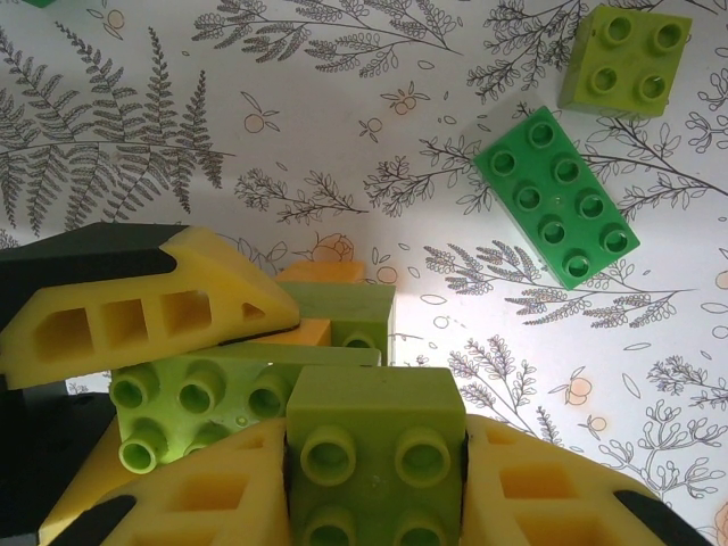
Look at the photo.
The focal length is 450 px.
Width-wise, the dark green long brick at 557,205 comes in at 1.2in.
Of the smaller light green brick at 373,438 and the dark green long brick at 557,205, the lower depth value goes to the smaller light green brick.
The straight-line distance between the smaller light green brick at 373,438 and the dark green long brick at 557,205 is 4.8in.
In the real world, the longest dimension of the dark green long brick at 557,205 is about 2.5in.
